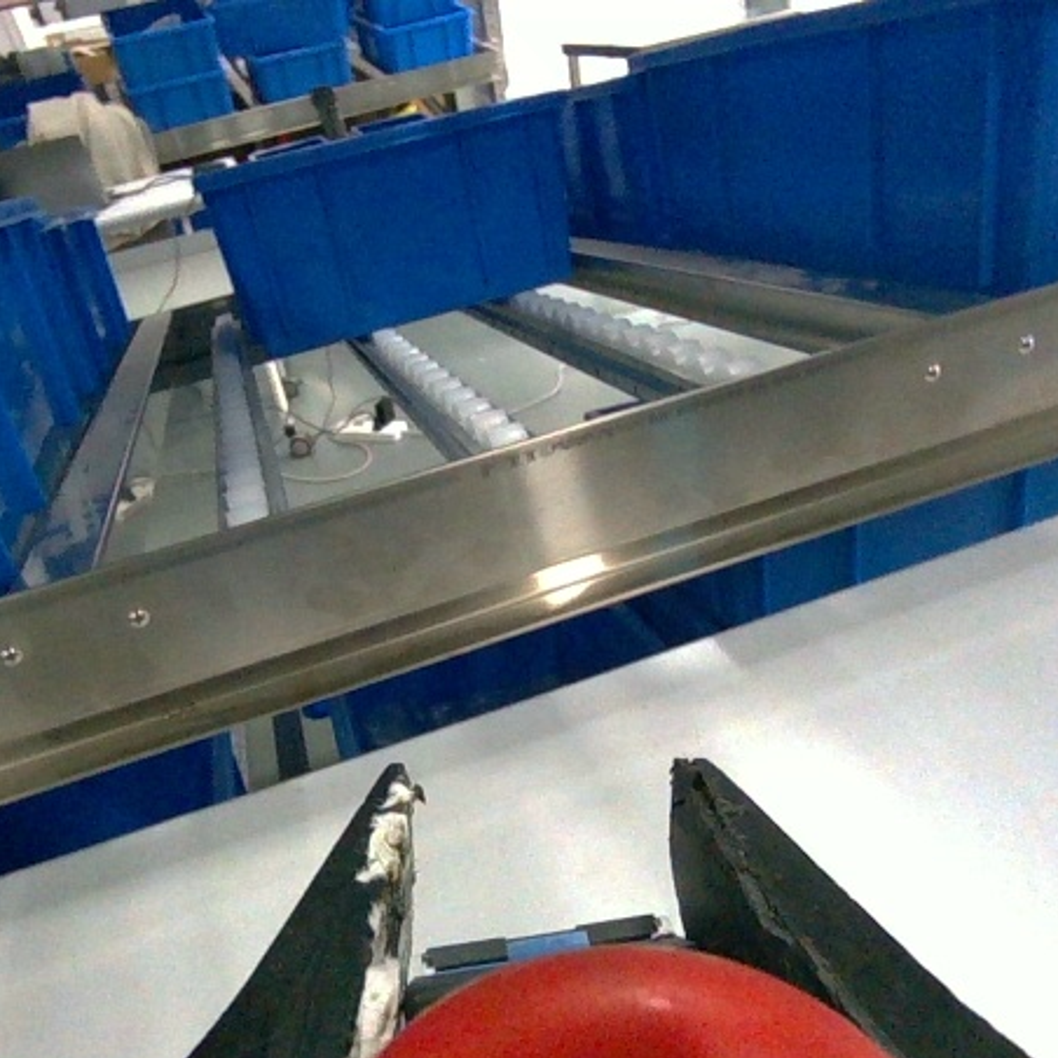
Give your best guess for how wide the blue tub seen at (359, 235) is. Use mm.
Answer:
165 mm
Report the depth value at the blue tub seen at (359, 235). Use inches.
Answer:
33.8 in
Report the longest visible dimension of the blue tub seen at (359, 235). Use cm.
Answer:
32.1 cm
